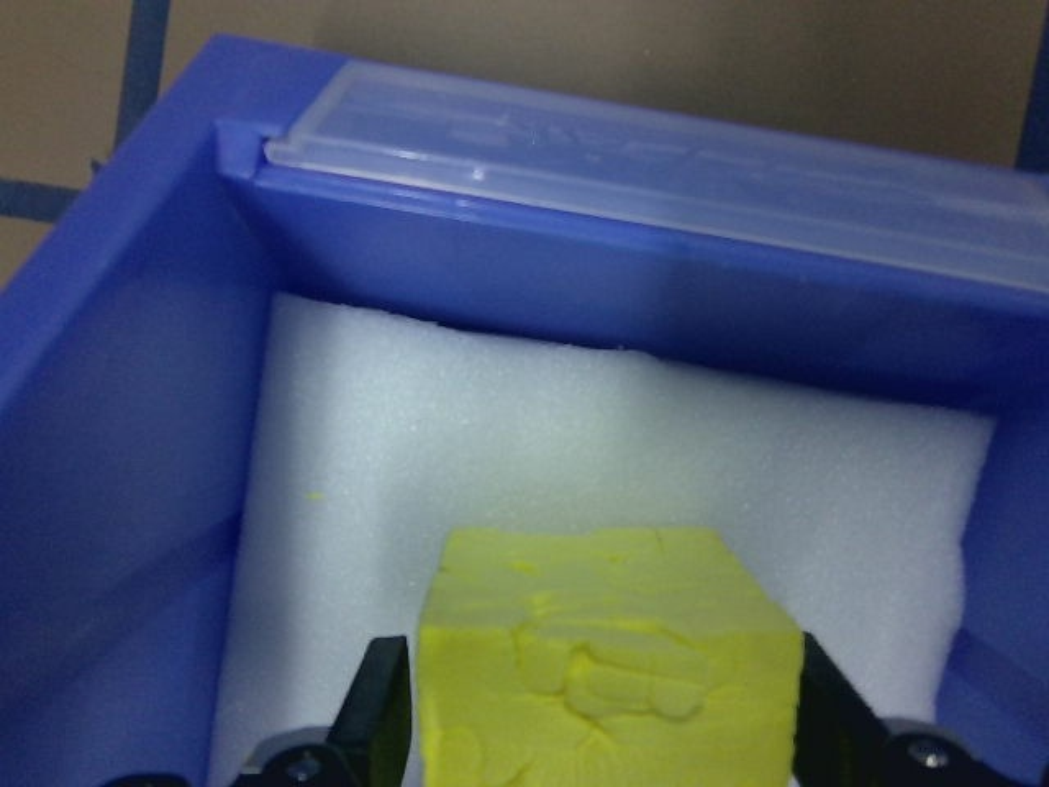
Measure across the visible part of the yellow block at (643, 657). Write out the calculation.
Actual span ≈ 6.5 cm
Edges: (417, 657), (802, 657)
Span in pixels = 802 - 417 = 385 px
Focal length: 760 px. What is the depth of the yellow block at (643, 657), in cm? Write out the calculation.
Depth = focal length · actual span / span in pixels = 760 · 6.5 / 385 = 12.8 cm
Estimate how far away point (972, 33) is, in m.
0.199
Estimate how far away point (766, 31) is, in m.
0.199
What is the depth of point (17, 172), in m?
0.206
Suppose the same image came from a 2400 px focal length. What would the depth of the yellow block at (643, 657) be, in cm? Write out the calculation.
Depth = focal length · actual span / span in pixels = 2400 · 6.5 / 385 = 40.5 cm
